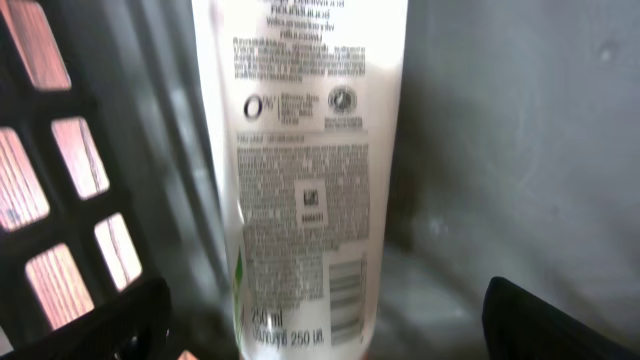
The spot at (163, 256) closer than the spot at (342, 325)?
No
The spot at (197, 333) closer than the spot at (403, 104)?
No
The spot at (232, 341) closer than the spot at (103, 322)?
No
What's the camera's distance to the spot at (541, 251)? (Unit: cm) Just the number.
13.0
